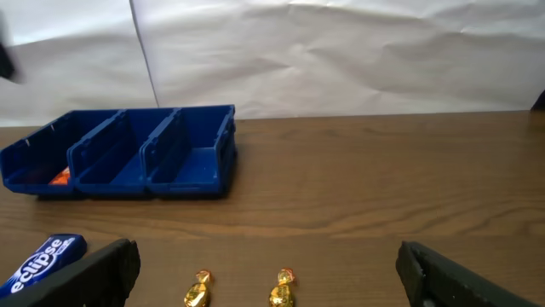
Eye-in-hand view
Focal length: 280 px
[INFO] end effector to the gold candies at (281,289) axial: 9.3cm
[INFO] the tray at (192,162) lateral offset from jaws: 14.0cm to the left
[INFO] the gold candies at (281,289) left/right from fingers: 0.7cm to the right
[INFO] the tray at (192,162) offset from the gripper tips along pointing direction: 33.5cm
